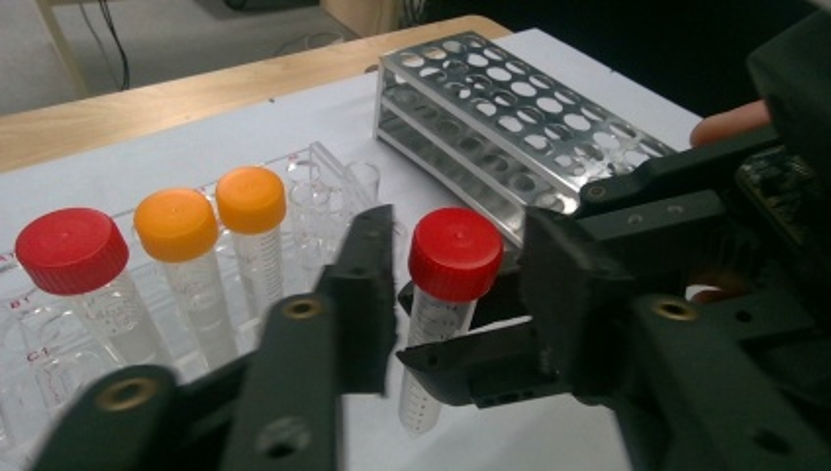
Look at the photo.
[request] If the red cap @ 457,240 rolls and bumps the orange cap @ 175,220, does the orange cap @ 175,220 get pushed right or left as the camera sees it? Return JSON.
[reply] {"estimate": "left"}
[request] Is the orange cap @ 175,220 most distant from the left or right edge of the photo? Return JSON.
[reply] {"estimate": "right"}
